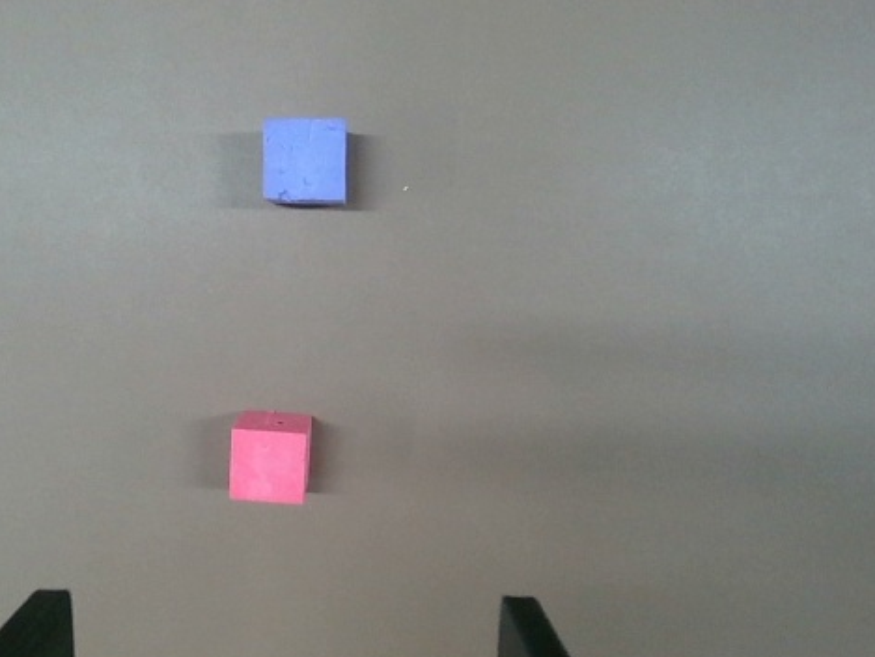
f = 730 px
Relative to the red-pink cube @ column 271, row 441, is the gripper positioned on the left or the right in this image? Right.
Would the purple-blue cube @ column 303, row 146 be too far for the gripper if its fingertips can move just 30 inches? No.
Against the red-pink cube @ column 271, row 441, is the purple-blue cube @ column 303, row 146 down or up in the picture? Up.
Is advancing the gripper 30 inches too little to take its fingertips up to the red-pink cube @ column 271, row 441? No.
